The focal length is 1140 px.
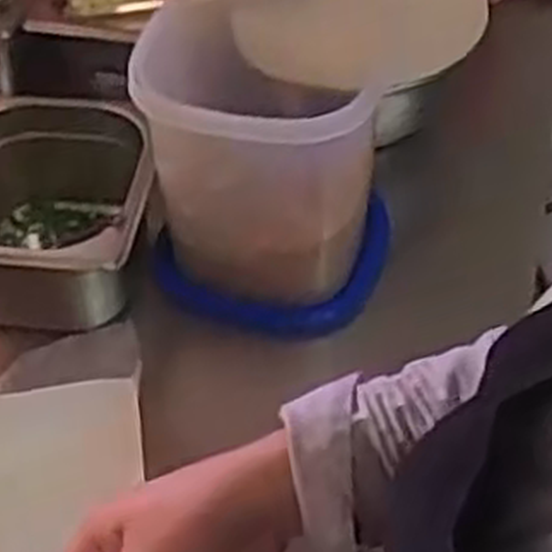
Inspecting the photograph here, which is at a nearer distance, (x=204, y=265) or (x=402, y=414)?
(x=402, y=414)

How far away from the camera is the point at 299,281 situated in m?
0.808

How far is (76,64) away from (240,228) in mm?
256

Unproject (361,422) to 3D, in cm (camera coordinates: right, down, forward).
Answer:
(4.0, 7.0, 54.5)

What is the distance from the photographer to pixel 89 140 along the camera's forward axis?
2.828 feet

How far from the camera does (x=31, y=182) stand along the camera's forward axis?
0.876m

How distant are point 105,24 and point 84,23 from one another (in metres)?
0.017

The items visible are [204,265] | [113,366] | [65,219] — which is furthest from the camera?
[65,219]

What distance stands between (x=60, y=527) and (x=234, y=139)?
259 millimetres

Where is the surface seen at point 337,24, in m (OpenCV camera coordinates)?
(0.046, -0.189, 0.861)

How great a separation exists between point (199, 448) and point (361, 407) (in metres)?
0.423

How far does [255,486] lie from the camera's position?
0.542m

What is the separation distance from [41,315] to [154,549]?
325mm

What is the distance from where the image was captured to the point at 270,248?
78.0cm

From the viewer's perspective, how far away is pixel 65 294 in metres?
0.816

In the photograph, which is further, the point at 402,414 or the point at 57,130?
the point at 57,130

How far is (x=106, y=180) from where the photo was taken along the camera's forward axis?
887mm

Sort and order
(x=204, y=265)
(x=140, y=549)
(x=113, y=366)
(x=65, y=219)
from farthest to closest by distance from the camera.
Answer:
1. (x=65, y=219)
2. (x=204, y=265)
3. (x=113, y=366)
4. (x=140, y=549)

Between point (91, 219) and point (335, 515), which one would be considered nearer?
point (335, 515)

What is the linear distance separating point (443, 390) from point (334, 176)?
247 millimetres

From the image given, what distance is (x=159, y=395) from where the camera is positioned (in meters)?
0.934

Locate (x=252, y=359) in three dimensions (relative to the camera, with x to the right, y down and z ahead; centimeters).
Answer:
(-2.1, 7.1, 95.8)

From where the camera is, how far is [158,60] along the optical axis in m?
0.741
